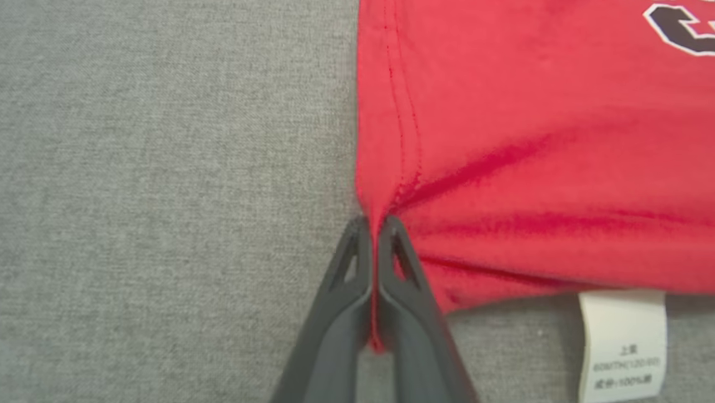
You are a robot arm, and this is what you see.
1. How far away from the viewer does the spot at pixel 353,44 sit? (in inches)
6.8 in.
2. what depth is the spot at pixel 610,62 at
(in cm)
17.0 cm.
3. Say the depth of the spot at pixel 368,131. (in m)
0.140 m.
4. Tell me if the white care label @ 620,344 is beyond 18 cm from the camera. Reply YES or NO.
NO.
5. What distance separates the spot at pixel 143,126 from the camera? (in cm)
14.4 cm.
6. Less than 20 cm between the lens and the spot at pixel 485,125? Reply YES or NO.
YES.
